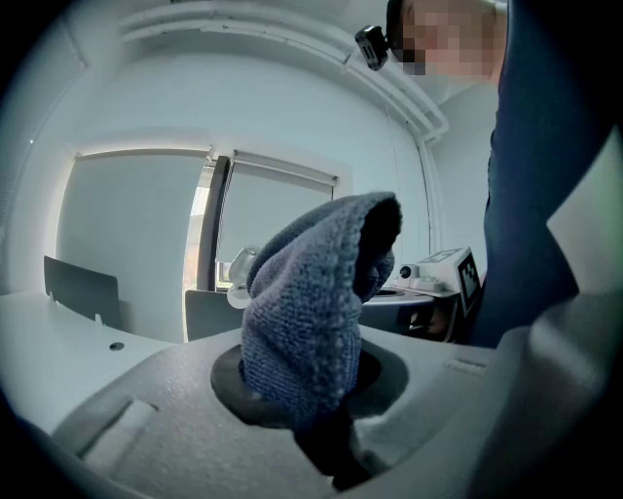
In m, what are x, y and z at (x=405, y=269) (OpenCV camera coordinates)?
(0.134, 0.030, 0.185)

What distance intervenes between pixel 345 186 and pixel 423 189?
113.6 cm

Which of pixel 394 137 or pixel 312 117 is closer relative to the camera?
pixel 312 117

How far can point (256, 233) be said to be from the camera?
2.744 ft

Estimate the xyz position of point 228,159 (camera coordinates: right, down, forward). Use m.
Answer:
(-0.539, -0.584, 0.801)

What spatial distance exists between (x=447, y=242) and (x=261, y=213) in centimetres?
185.0

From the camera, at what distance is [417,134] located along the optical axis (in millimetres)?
1370

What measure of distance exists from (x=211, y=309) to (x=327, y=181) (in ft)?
3.350

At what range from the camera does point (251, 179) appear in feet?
2.732

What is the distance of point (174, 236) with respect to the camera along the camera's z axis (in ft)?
1.974

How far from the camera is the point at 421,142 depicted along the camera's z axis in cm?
138.3

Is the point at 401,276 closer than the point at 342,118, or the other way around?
the point at 401,276

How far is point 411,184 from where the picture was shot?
1.231 m

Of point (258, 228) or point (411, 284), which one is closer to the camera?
point (411, 284)

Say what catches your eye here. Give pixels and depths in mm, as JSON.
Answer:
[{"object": "cloth", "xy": [316, 307], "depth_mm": 61}]

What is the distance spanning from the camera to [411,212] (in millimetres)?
1179

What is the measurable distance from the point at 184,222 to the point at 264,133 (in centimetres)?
66.3

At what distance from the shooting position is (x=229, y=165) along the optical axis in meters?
0.802
